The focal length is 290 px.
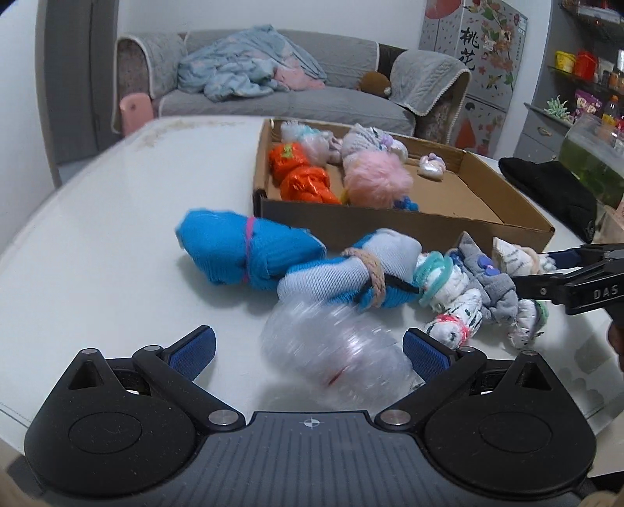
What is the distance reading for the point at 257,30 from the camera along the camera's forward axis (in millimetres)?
1225

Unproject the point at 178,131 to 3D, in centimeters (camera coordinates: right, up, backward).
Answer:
(-24.1, 24.1, -44.8)

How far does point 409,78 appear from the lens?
1173 millimetres

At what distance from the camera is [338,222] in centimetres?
21.2

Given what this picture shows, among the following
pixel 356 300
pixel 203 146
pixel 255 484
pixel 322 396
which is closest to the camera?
pixel 255 484

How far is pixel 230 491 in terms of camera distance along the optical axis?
0.035 meters

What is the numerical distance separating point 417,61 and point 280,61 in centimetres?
70.6

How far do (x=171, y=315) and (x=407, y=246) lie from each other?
0.526 feet

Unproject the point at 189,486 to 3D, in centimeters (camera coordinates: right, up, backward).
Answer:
(-2.0, -3.7, -3.5)

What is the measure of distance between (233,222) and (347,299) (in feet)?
0.275

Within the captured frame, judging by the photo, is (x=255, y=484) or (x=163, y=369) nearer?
(x=255, y=484)

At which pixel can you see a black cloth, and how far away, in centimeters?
[553,187], 41.3 centimeters

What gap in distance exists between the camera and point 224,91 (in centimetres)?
102.7

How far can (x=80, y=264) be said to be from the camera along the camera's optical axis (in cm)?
19.0

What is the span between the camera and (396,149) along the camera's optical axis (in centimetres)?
36.3

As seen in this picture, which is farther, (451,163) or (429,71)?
(429,71)

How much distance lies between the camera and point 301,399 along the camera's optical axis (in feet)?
0.471

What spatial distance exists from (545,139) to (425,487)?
1771 mm
